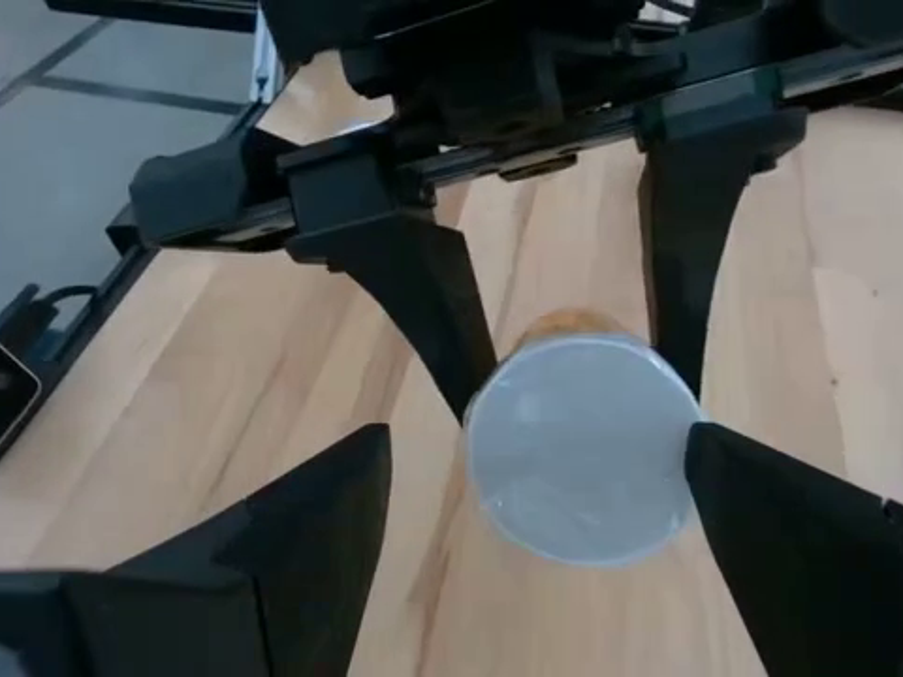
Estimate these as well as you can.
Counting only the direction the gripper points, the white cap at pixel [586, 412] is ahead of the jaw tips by 0.5 centimeters.
